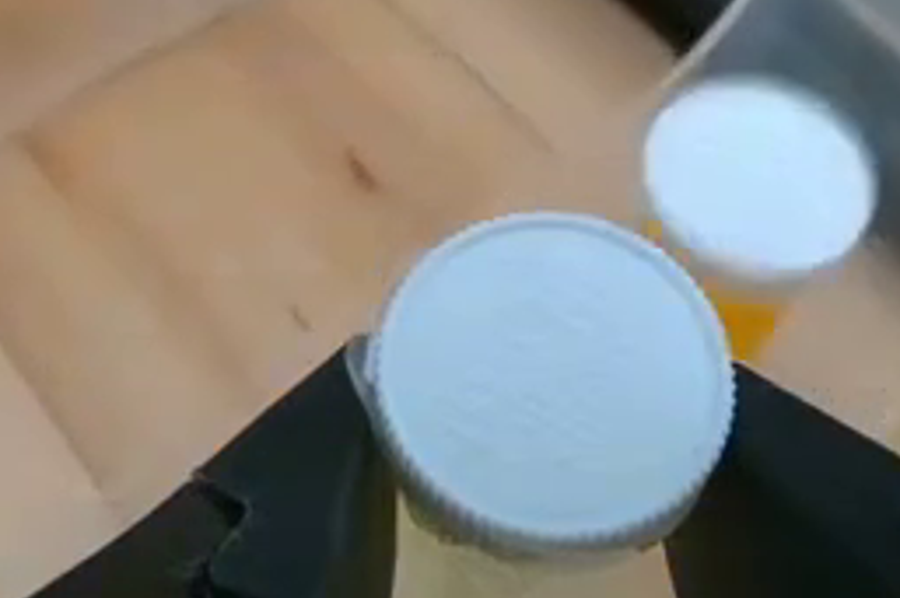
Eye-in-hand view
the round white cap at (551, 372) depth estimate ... 8.3 centimetres
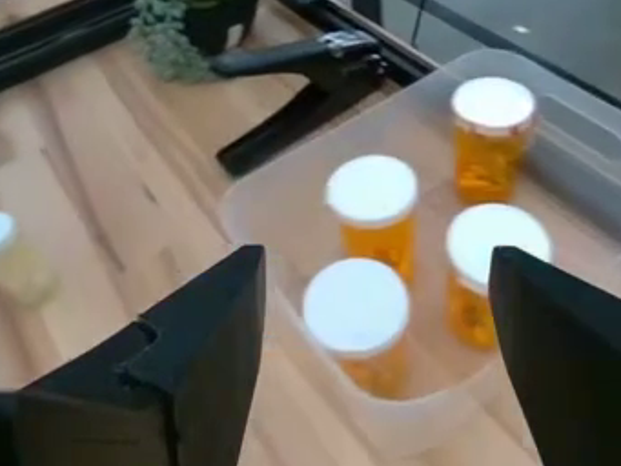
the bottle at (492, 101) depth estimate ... 33.3 centimetres
